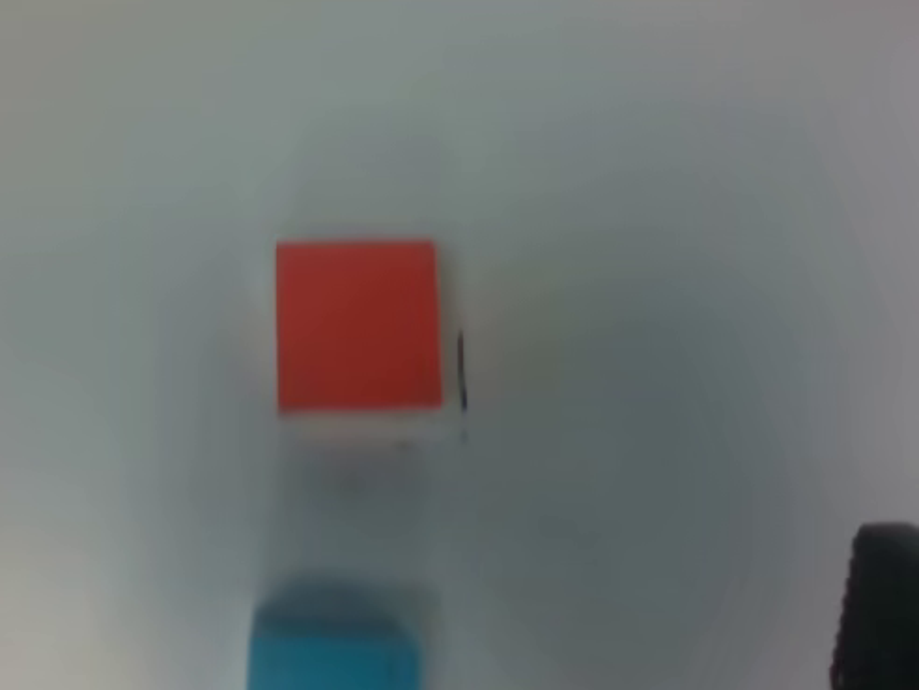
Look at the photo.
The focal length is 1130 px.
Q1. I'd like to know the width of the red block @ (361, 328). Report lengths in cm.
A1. 4

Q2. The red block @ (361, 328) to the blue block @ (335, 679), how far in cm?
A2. 8

